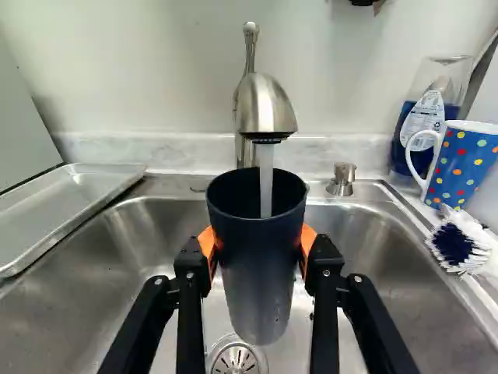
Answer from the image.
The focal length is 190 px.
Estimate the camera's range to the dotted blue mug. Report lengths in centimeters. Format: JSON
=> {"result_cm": 27.9}
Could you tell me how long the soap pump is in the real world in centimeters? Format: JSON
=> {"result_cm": 6.8}
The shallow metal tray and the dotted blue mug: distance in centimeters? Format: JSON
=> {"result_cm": 79.2}
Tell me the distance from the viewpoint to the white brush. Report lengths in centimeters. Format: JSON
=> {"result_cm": 21.3}
